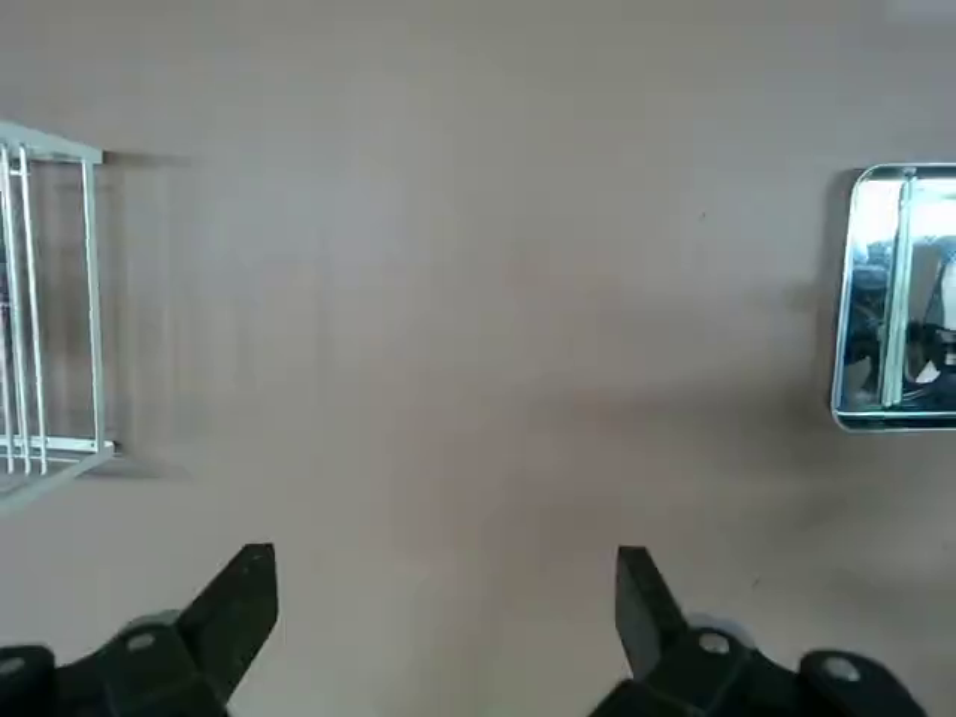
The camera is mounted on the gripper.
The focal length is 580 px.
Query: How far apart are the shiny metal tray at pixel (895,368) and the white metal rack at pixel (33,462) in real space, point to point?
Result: ~90.4 centimetres.
